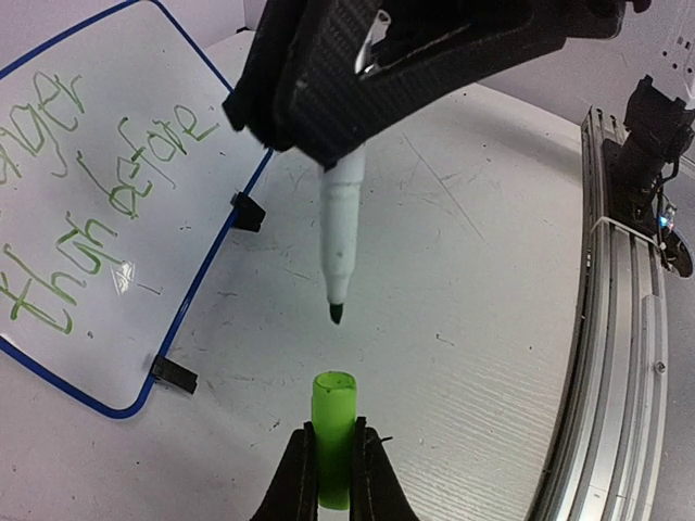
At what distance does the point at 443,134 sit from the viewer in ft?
1.46

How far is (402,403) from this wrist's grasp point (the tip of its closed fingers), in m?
0.16

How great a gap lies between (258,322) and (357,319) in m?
0.07

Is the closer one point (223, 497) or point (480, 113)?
point (223, 497)

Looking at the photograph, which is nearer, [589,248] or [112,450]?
[112,450]

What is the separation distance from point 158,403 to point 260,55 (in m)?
0.24

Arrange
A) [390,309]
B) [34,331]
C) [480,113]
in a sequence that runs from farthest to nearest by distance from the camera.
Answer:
[480,113], [390,309], [34,331]

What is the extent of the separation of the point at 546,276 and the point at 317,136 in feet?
1.05

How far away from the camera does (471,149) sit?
428 millimetres

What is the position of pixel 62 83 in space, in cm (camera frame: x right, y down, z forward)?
(-18.4, -11.4, 18.1)

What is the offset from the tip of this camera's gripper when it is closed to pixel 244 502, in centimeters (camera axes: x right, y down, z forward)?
(-5.9, 10.3, 9.7)

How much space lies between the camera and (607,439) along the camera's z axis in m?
0.20

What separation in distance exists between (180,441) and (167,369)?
54 millimetres

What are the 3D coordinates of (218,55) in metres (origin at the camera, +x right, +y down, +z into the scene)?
(-0.227, -0.376, 0.610)

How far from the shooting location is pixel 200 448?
21.0 cm

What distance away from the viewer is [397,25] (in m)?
0.09

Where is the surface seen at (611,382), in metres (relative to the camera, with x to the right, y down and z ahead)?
(0.218, 0.103, 0.227)

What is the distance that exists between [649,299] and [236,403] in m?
0.38

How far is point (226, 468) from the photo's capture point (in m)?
0.20

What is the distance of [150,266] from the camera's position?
23.1 centimetres

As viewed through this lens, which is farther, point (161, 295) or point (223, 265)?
point (223, 265)

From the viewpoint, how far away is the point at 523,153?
17.03 inches

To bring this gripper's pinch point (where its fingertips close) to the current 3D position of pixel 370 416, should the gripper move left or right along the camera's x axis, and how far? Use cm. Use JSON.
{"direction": "right", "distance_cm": 2.1}

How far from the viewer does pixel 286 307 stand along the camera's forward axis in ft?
0.93

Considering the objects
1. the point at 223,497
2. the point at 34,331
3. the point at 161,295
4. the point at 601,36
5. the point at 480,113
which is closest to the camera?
the point at 601,36

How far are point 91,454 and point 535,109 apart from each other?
0.71 m

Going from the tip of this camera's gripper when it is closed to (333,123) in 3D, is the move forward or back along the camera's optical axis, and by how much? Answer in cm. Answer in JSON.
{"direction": "back", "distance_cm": 3.2}
